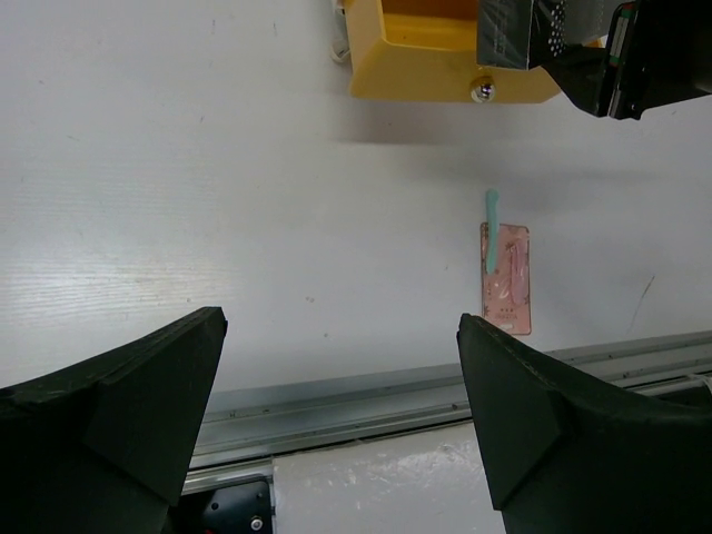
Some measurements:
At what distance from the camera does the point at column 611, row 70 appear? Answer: Maybe 24.4 centimeters.
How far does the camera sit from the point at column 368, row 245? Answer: 47.9 centimeters or so.
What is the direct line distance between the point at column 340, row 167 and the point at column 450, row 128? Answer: Around 15.1 centimeters.
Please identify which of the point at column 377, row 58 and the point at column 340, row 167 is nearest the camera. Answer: Going with the point at column 377, row 58.
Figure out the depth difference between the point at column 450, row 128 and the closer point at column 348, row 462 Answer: Roughly 8.5 centimeters farther from the camera.
